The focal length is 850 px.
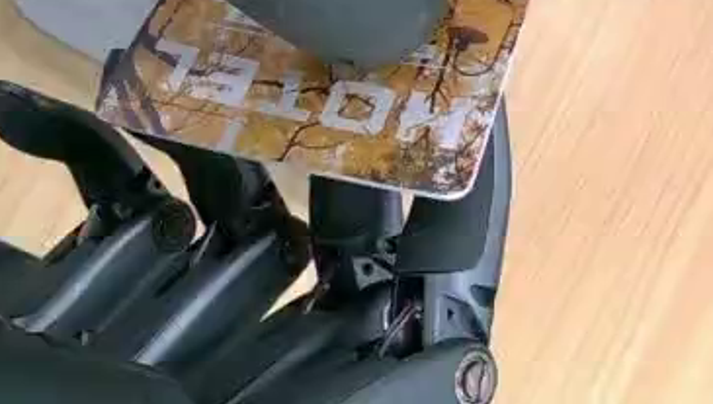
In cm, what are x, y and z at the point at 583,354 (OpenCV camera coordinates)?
(8.9, 5.9, 32.6)

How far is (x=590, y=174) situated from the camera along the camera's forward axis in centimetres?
31.6

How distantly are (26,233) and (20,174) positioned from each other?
18 mm

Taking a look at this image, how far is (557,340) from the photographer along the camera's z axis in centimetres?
32.1

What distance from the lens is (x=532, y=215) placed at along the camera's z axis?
1.018ft

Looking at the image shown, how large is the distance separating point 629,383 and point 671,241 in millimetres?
60

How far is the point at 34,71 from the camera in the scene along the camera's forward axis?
0.253m

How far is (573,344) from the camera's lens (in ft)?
1.063

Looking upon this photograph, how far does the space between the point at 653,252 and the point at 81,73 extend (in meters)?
0.221

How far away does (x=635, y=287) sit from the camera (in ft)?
1.081

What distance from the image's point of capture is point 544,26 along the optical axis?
0.302 m

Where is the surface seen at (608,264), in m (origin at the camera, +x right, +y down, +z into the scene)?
(0.098, 0.024, 0.324)

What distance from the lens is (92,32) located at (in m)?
0.253

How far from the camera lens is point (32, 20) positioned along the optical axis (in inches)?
9.77

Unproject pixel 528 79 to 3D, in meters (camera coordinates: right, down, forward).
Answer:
(0.063, -0.045, 0.303)
